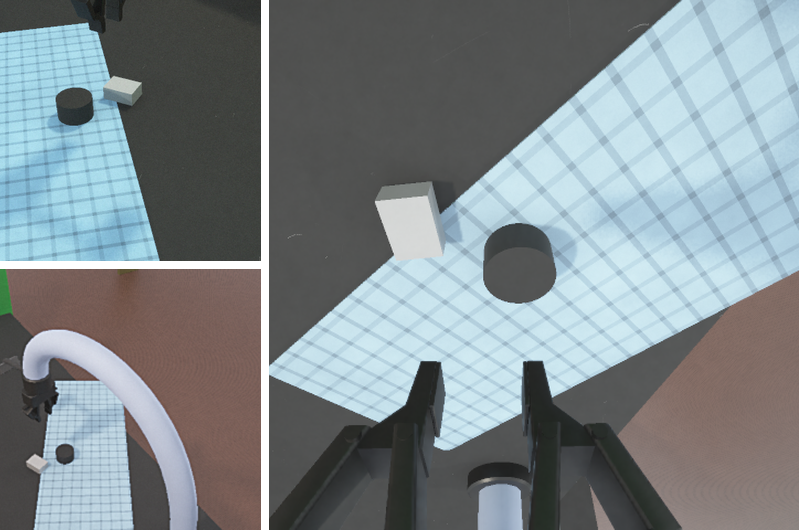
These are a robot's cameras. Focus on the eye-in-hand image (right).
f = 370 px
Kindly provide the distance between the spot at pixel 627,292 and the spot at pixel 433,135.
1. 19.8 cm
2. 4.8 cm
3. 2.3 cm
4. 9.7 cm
1.
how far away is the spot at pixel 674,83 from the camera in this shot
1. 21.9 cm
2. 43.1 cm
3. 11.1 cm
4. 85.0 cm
1.
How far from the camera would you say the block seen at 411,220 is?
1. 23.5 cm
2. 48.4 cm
1.
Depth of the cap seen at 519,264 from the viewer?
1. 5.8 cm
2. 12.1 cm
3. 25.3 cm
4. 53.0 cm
3.
